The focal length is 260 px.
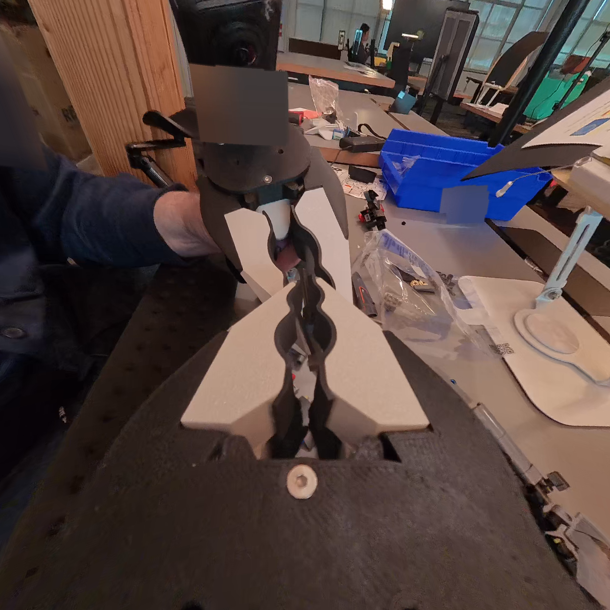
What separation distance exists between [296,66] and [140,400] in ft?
6.24

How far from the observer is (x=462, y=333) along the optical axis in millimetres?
325

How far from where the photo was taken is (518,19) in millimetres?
4951

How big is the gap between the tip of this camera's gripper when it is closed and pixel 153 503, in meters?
0.12

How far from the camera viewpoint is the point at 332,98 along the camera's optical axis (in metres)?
0.85

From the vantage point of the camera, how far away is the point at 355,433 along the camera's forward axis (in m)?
0.07

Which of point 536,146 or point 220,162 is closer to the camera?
point 220,162

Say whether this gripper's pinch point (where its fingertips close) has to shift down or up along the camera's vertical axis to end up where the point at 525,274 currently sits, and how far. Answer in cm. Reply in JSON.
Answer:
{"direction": "up", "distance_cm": 3.7}

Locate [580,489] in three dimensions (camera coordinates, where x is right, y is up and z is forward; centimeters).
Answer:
(23.6, -15.8, 21.9)

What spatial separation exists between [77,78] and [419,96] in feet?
13.84

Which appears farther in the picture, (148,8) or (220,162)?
(148,8)

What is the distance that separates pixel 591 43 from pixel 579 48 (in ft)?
0.65

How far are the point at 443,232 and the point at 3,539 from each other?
0.72 m

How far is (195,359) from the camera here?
0.266 feet

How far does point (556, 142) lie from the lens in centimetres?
34.4

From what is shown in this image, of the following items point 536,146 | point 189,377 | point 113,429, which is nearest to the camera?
point 189,377

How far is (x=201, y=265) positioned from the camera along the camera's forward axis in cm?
32.8

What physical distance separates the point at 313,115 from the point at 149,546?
1.14 metres

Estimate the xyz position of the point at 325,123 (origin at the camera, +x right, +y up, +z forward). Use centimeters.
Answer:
(6.5, 56.8, 80.0)

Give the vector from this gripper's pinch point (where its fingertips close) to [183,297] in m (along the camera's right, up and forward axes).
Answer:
(-0.138, -0.006, 0.137)

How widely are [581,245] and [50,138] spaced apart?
120.69 inches

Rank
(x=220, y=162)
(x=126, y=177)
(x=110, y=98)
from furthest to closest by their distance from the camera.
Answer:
1. (x=110, y=98)
2. (x=126, y=177)
3. (x=220, y=162)

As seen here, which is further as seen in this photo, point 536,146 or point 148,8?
point 148,8

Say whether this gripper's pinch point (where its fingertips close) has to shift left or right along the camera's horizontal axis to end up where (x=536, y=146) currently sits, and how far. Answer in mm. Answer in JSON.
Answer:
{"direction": "right", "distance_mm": 340}

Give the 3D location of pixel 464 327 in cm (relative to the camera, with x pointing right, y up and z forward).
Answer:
(19.3, -2.7, 30.9)

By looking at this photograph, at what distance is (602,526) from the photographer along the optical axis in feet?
0.66

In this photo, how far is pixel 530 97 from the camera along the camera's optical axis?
812 millimetres
